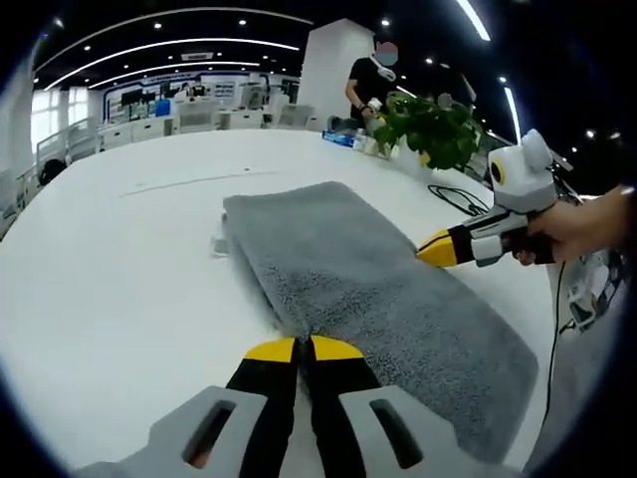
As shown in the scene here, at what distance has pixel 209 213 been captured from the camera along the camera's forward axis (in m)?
0.232

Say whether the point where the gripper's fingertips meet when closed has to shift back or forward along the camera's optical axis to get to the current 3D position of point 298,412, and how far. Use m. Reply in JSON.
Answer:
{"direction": "back", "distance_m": 0.036}

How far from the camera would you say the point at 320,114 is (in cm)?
279.4

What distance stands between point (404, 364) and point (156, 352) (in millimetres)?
160

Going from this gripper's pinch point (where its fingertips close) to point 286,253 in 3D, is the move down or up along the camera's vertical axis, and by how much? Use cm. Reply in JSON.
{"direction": "up", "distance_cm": 4.1}

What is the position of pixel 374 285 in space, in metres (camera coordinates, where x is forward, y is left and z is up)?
(0.158, -0.049, -0.034)

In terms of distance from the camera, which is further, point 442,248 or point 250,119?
point 250,119

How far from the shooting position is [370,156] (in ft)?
2.275

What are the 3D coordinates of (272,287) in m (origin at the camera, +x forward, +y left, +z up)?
(0.144, 0.028, -0.032)

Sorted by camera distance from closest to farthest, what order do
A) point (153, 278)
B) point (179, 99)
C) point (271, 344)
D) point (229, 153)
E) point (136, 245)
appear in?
point (271, 344) < point (153, 278) < point (136, 245) < point (229, 153) < point (179, 99)

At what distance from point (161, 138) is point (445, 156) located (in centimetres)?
98.4

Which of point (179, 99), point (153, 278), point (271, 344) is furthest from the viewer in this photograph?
point (179, 99)

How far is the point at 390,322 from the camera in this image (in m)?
0.134

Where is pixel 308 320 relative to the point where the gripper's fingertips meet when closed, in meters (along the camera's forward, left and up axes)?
(0.003, 0.000, 0.001)

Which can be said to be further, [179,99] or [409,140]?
[179,99]

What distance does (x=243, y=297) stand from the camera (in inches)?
5.88

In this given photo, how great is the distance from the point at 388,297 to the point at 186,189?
30.5 centimetres

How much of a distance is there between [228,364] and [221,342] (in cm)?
1.7

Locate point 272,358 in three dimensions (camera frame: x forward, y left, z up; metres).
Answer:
(0.083, 0.018, -0.052)

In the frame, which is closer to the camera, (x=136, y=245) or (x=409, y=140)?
(x=136, y=245)

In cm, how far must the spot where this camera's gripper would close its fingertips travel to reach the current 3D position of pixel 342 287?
4.0

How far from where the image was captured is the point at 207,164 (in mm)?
375

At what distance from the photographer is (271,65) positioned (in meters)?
4.355

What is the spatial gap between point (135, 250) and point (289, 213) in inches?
6.68

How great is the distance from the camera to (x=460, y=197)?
0.558 metres

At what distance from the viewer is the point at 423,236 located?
0.279 metres

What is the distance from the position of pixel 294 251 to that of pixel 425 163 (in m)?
0.570
